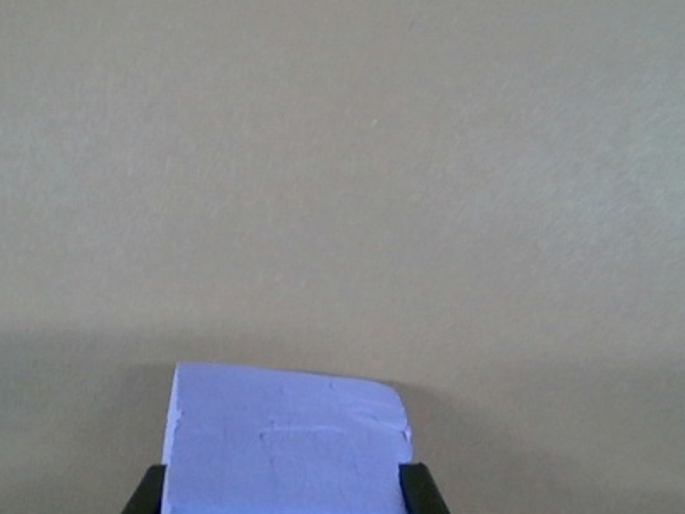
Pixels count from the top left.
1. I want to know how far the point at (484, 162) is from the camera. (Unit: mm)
201 millimeters
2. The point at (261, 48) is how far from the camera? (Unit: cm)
20.3 centimeters
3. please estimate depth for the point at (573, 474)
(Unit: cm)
20.0 centimeters
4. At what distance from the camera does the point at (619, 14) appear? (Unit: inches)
7.9 inches
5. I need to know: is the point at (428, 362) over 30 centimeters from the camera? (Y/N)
N
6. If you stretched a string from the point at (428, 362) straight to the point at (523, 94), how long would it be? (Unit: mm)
87 millimeters
